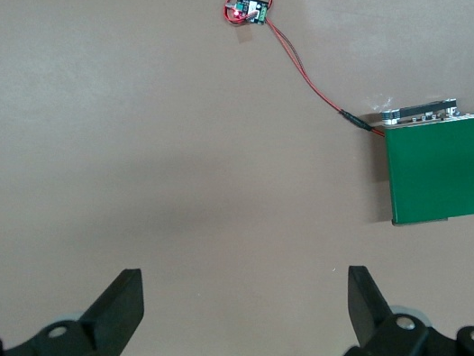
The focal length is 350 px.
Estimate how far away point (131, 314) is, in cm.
13.7
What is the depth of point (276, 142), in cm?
58.8
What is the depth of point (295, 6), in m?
0.550
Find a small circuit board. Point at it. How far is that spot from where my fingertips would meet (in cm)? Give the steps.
Where the fingertips would meet: pixel (247, 275), depth: about 16.4 cm
Small circuit board: pixel (247, 4), depth: about 54.1 cm
Forward = object depth - fingertip depth = 54.1 - 16.4 = 37.7 cm
Right of the fingertips: about -2.4 cm
Down from the fingertips: about -27.8 cm
Distance = sqrt(forward^2 + right^2 + down^2) = sqrt(37.7^2 + (-2.4)^2 + (-27.8)^2) = 46.9 cm
